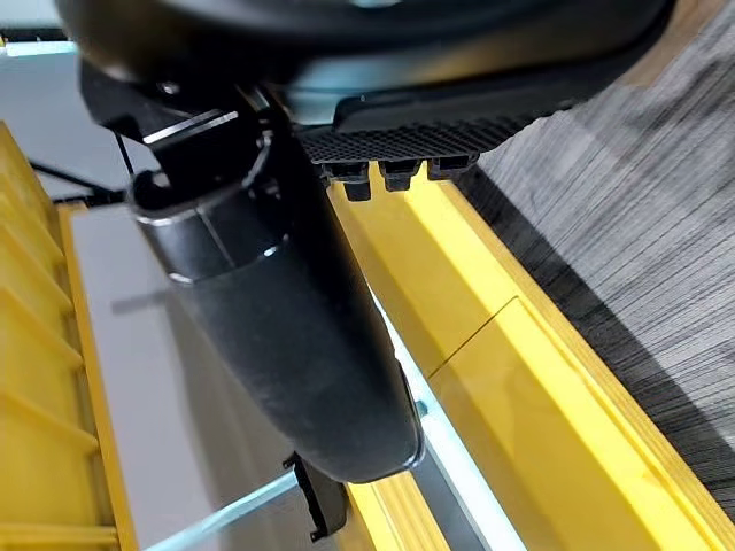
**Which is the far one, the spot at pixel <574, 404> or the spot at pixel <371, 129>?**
the spot at pixel <574, 404>

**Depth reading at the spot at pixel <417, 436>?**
about 90mm

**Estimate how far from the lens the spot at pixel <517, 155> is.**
about 764mm

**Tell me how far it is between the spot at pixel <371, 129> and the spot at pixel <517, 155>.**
about 816mm

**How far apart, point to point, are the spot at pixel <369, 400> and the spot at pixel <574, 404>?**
about 625mm

